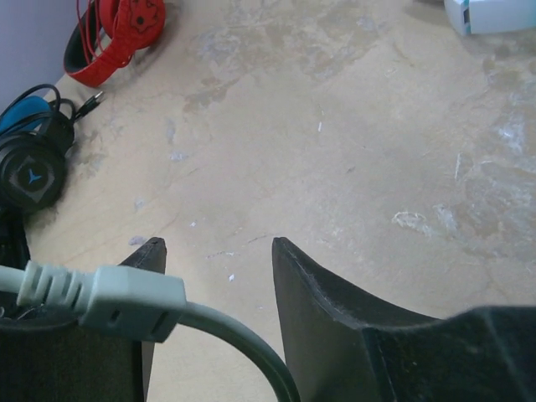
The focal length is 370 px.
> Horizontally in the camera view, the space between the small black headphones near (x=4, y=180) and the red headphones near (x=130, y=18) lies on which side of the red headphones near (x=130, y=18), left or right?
left
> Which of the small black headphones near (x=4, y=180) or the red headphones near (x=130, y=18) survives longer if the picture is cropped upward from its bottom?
the red headphones
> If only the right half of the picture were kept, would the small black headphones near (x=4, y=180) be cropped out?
yes
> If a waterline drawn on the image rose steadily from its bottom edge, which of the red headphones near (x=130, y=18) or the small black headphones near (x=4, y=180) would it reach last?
the red headphones
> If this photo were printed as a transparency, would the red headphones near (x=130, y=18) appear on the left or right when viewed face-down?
right
